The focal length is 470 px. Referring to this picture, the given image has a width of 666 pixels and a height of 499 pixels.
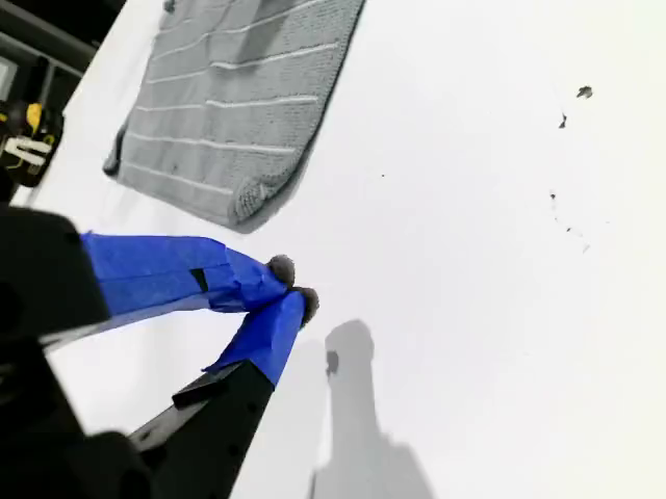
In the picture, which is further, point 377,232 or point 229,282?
point 377,232

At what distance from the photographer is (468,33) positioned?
0.534 ft

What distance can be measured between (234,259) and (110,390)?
237 millimetres

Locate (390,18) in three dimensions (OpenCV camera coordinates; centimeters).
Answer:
(2.3, -9.7, 19.8)

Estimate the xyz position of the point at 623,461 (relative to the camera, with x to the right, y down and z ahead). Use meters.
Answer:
(0.059, 0.043, 0.096)

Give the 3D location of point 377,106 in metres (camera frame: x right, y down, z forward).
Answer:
(0.016, -0.057, 0.188)

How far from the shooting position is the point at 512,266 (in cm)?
12.6

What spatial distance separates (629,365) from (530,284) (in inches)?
1.13

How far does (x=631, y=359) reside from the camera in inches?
3.95

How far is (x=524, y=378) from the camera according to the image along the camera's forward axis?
0.377ft

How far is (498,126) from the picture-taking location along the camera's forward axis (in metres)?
0.14

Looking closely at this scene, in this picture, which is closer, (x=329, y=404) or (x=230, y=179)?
(x=329, y=404)

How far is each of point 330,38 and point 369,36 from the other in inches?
1.07

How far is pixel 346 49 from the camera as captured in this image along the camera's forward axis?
21.5cm

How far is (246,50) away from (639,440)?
283mm

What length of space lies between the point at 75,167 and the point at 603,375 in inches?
25.93

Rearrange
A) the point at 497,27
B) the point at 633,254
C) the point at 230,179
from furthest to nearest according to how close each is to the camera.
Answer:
1. the point at 230,179
2. the point at 497,27
3. the point at 633,254

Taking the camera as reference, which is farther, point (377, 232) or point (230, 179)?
point (230, 179)

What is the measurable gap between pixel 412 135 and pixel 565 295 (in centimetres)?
8.0

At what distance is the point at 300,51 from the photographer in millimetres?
243

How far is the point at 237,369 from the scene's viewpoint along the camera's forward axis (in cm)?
10.0

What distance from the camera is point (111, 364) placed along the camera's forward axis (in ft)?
1.02

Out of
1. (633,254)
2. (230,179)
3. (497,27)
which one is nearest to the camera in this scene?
(633,254)
